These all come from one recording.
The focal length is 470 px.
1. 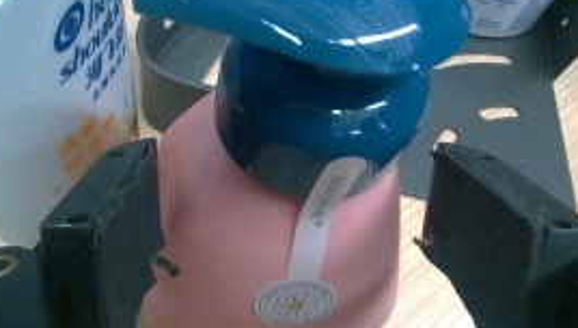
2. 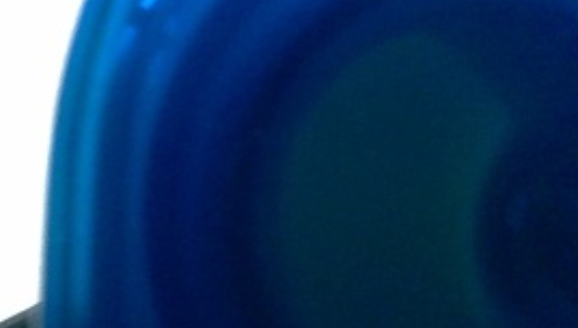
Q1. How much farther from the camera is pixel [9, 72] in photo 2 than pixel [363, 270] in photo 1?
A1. 13.8 cm

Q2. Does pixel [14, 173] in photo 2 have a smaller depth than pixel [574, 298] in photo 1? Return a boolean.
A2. False

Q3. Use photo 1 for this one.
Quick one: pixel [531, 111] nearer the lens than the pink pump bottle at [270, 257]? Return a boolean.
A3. False

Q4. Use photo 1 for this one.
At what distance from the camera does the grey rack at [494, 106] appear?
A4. Around 26.9 cm

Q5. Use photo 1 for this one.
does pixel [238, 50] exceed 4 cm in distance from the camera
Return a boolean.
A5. True

